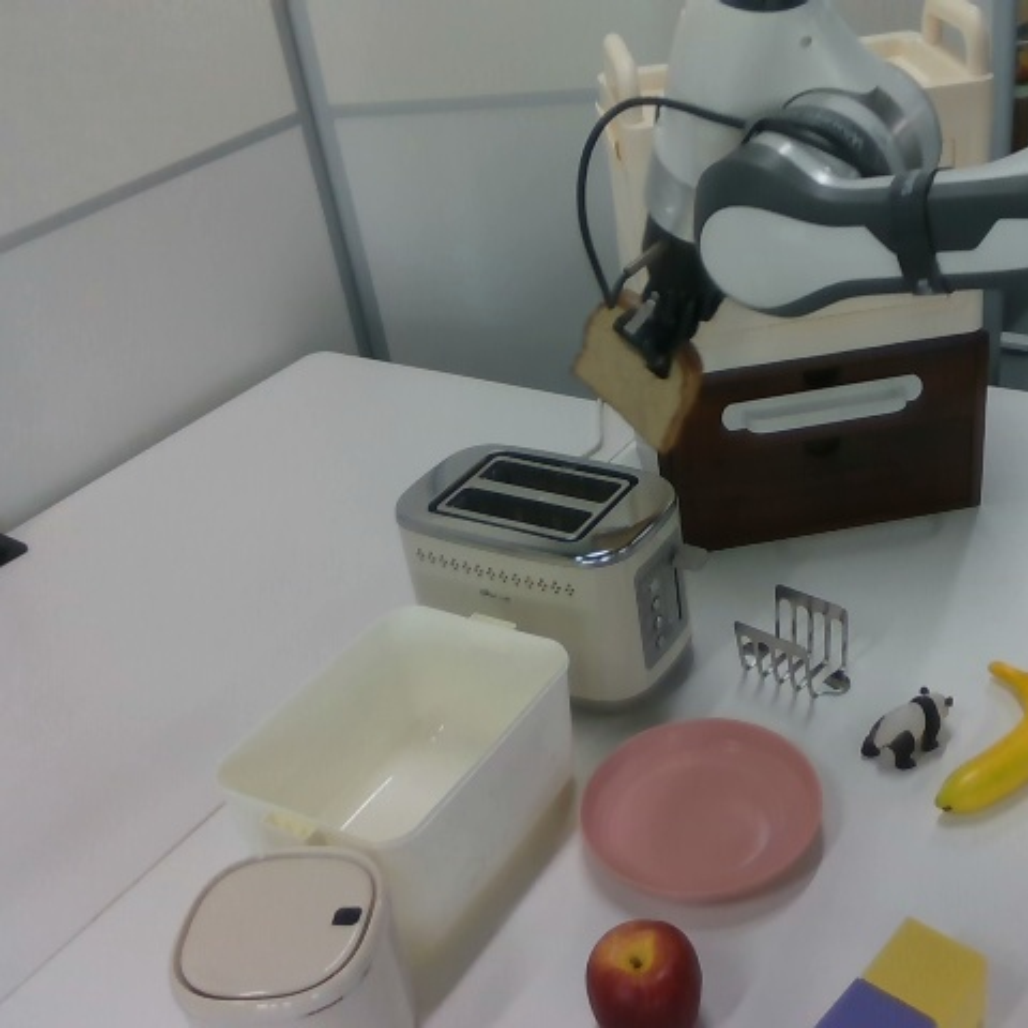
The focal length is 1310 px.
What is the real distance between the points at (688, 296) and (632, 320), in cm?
4.6
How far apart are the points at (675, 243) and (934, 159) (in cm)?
19.6
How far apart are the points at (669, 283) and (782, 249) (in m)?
0.221
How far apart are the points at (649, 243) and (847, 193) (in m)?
0.250
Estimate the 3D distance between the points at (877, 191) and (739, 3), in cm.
15.6
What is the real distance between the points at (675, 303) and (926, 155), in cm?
23.8
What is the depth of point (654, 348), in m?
0.987
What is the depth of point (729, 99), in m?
0.789
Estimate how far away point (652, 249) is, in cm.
92.9
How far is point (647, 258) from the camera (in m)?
0.941
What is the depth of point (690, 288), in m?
0.936
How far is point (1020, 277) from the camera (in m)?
0.686
